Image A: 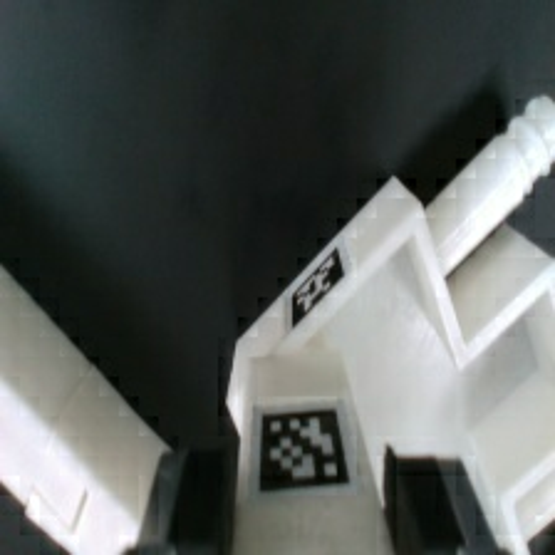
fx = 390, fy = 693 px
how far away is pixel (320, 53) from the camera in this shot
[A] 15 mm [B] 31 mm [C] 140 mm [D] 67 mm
[C] 140 mm
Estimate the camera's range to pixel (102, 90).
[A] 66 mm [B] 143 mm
[B] 143 mm
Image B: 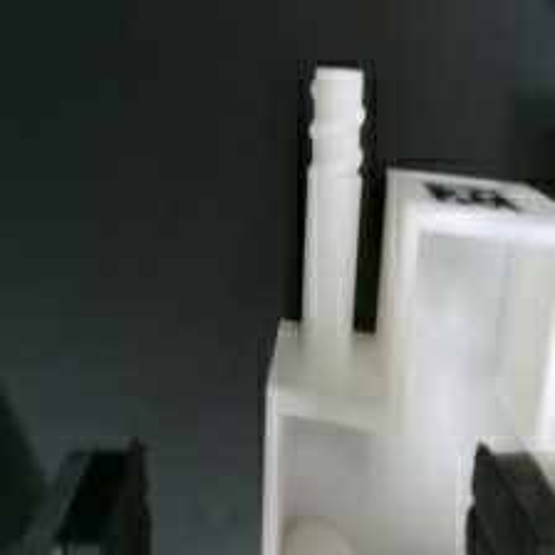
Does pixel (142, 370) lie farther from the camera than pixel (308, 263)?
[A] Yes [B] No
[A] Yes
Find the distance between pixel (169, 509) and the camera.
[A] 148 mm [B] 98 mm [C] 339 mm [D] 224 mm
[A] 148 mm
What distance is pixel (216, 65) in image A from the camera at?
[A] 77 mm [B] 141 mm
[B] 141 mm
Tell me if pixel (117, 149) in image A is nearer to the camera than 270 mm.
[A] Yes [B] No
[A] Yes
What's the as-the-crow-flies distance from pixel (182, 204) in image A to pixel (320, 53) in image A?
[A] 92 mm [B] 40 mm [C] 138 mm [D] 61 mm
[D] 61 mm
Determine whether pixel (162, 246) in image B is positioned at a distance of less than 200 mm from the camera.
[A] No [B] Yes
[B] Yes
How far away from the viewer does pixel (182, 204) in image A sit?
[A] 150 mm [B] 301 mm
[A] 150 mm
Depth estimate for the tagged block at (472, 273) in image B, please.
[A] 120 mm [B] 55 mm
[A] 120 mm
